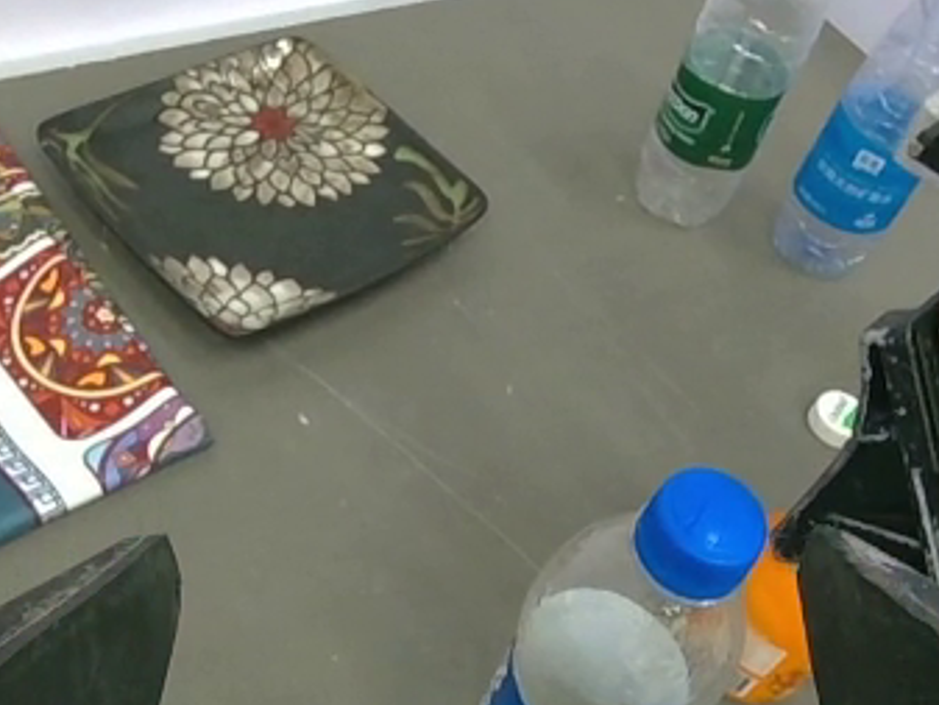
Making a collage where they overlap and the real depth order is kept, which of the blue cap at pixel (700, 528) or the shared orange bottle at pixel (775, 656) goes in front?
The blue cap

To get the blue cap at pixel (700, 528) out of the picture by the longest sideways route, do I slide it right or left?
Left

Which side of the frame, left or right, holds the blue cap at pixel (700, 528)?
Right

